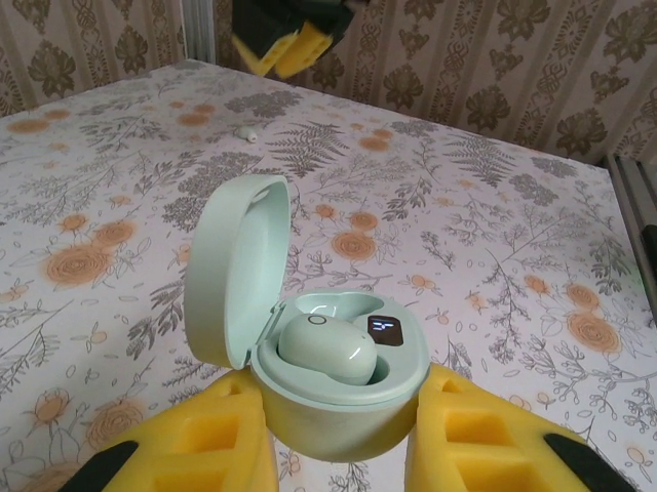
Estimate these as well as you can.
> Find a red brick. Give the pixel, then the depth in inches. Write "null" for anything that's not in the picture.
null
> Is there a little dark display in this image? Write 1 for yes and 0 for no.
1
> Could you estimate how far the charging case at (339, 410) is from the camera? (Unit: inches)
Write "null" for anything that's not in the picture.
2.8 inches
